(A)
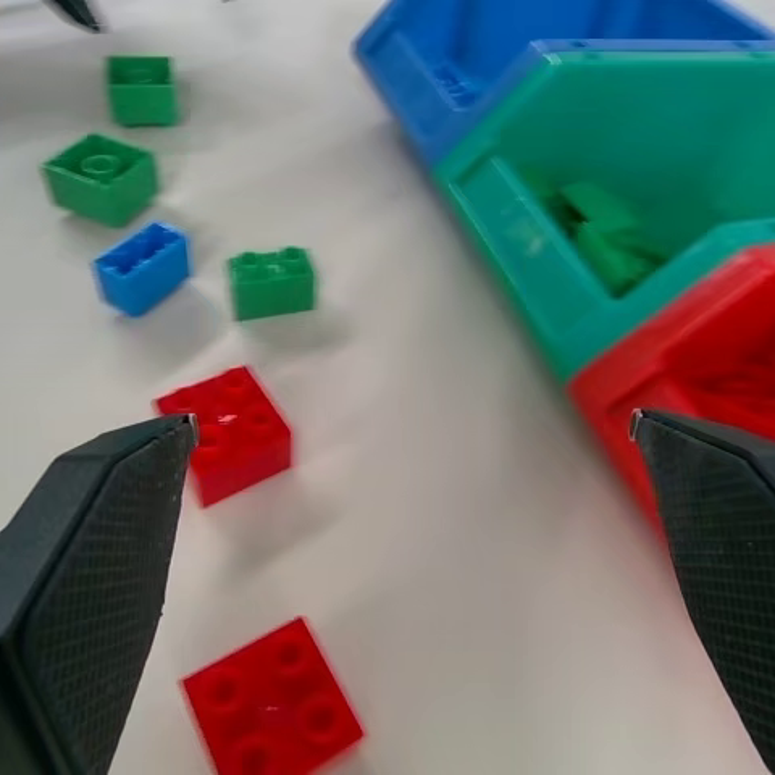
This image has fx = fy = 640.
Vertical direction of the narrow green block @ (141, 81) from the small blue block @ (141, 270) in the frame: up
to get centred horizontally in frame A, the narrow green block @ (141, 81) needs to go right.
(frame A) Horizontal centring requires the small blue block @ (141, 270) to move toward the right.
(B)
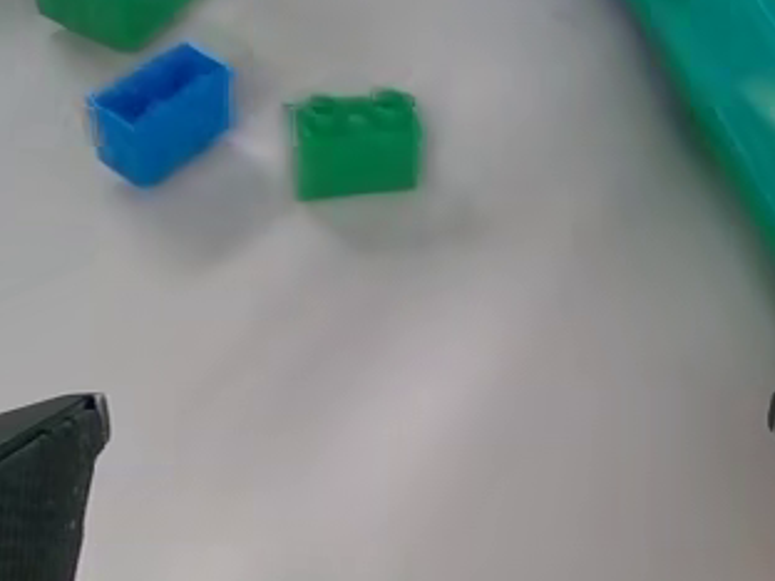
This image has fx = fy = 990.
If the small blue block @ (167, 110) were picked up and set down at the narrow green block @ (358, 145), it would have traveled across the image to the right.
